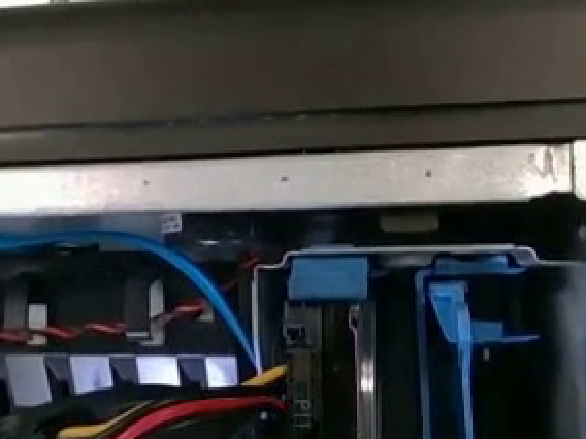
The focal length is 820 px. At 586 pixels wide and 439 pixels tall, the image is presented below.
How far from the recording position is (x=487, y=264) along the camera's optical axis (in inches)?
7.72

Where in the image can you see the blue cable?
[98,240]

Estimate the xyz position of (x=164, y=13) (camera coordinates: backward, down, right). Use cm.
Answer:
(-17.0, -4.3, -2.7)

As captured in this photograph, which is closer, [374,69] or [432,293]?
[374,69]

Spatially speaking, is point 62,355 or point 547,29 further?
point 62,355

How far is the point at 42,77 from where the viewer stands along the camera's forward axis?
17.0 centimetres

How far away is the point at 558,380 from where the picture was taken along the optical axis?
0.20 m

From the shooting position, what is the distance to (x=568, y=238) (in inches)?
6.78

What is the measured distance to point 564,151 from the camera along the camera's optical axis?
0.515 ft

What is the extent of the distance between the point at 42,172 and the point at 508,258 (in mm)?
108

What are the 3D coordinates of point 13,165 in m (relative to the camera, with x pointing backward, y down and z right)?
(-0.171, -0.012, -0.060)

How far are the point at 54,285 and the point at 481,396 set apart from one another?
4.90 inches

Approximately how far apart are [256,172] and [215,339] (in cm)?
8.2

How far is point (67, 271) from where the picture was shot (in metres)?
0.24

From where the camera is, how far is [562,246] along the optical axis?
17.2cm

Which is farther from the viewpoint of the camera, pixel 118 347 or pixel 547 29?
pixel 118 347

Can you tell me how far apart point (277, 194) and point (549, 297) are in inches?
3.25

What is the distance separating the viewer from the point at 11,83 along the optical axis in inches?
6.70
